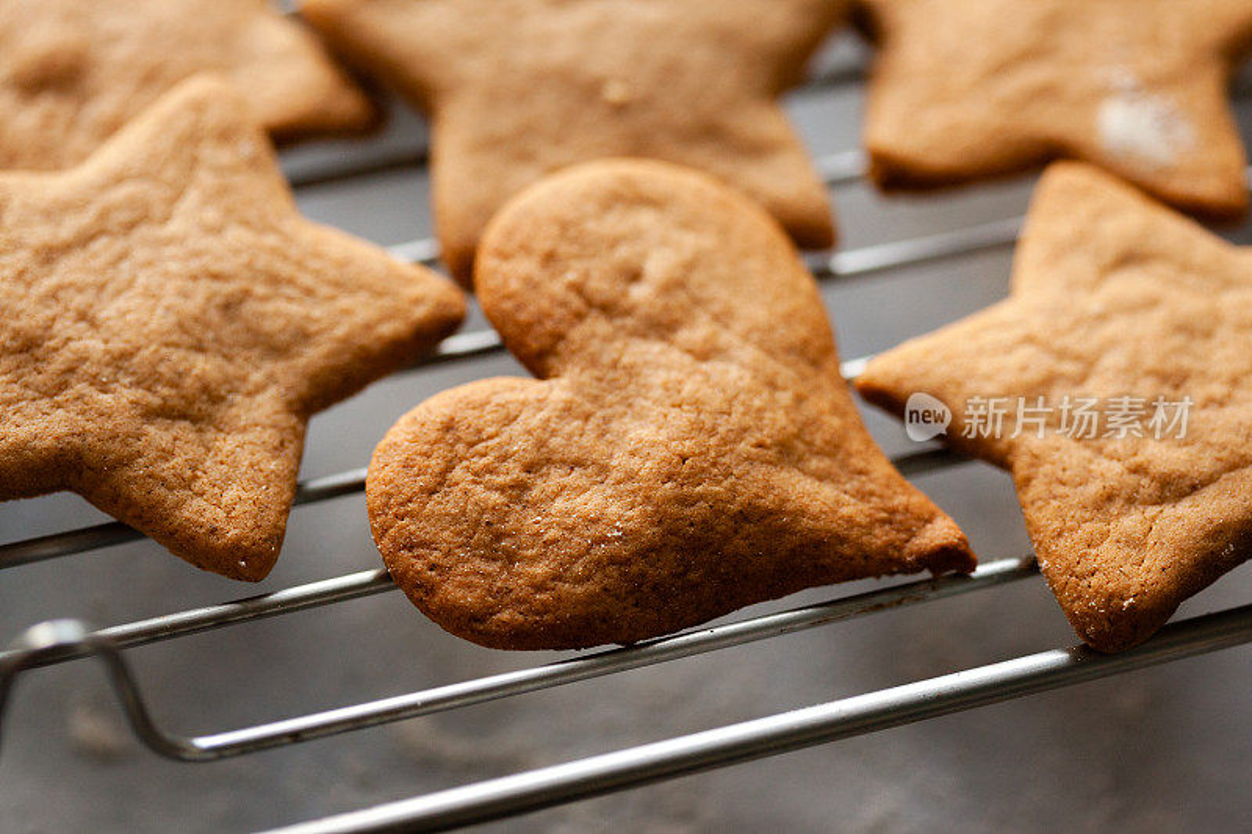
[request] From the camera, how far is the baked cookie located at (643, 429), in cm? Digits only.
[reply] 20.5
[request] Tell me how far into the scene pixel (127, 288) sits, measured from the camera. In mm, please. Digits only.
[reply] 209
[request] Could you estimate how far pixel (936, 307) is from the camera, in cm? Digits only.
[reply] 26.4
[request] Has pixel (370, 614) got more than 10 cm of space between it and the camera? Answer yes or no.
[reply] Yes.
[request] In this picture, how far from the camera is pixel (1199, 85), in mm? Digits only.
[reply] 239
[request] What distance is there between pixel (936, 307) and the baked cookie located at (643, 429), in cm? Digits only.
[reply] 7.6
